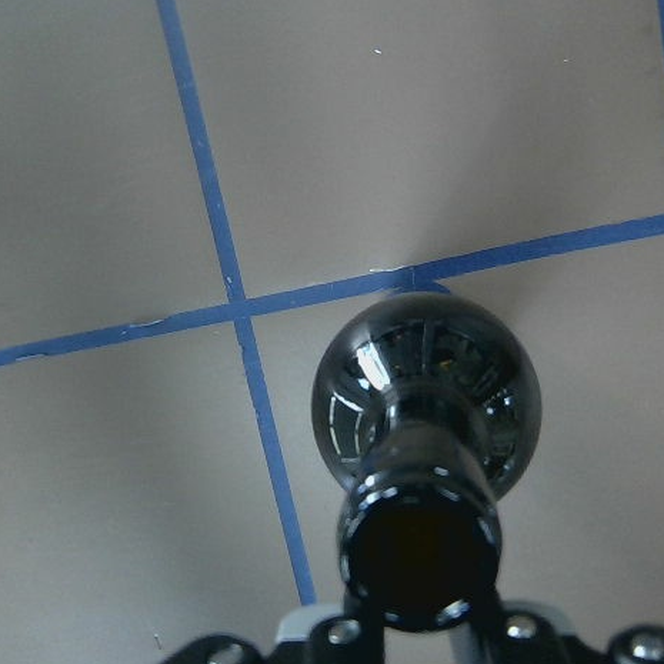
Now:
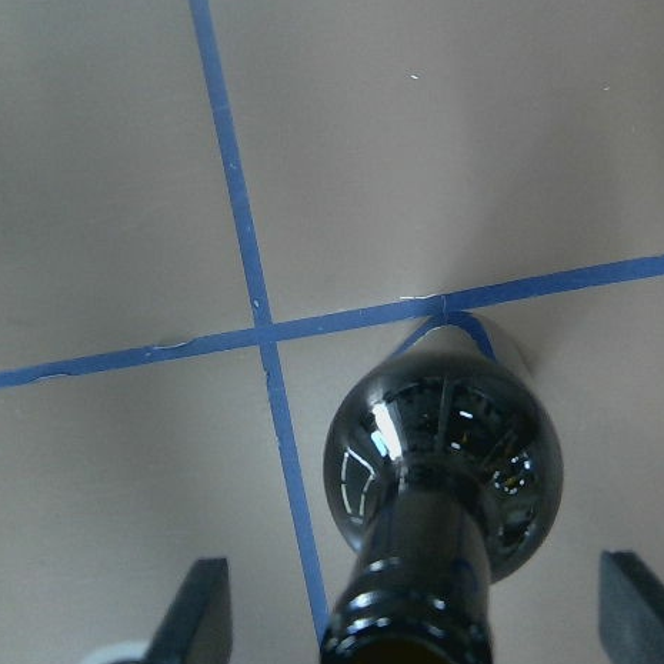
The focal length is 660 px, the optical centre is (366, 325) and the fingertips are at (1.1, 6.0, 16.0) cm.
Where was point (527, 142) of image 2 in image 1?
[490, 115]
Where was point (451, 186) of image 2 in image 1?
[417, 160]
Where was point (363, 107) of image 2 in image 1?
[328, 83]
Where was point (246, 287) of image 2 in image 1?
[219, 264]
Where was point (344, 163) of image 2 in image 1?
[311, 139]
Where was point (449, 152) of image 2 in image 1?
[414, 126]
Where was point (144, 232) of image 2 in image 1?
[115, 211]
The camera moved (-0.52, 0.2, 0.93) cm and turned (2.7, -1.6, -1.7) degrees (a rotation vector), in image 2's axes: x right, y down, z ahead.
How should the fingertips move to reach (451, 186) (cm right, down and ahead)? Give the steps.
Match in image 1: (417, 160)
Lens distortion: small
Corrected for the turn = (417, 160) rotated by (-2.7, 1.6, 1.7) degrees = (439, 194)
Shift in x = 439 - 451 = -12 px
Pixels from centre = 439 - 366 = 73 px
Depth = (focal length · move right - pixels from centre · move ahead) / shift = (660 · (-0.52) - 73 · 0.93) / (-12) = (-343.2 - 67.89) / (-12) = -411.09 / (-12) = 34.3 cm
Right of the camera = (x - centre x) · depth / focal length = (451 - 366) · 34.3 / 660 = 4.4 cm
Down from the camera = (y - centre y) · depth / focal length = (186 - 325) · 34.3 / 660 = -7.2 cm
From the fingertips = (right, down, depth) - fingertips = (4.4, -7.2, 34.3) - (1.1, 6.0, 16.0) = (3.3, -13.2, 18.3) cm
Would closing now pinch that exact spot? no
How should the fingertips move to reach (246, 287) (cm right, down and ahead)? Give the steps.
Match in image 1: (219, 264)
Lens distortion: small
Corrected for the turn = (219, 264) rotated by (-2.7, 1.6, 1.7) degrees = (240, 291)
Shift in x = 240 - 246 = -6 px, too small to triangulate
Depth by eye ≈ 35.9 cm
Right of the camera = (x - centre x) · depth / focal length = (246 - 366) · 35.9 / 660 = -6.5 cm
Down from the camera = (y - centre y) · depth / focal length = (287 - 325) · 35.9 / 660 = -2.1 cm
From the fingertips = (right, down, depth) - fingertips = (-6.5, -2.1, 35.9) - (1.1, 6.0, 16.0) = (-7.6, -8.1, 19.9) cm
Would closing now pinch that exact spot? no
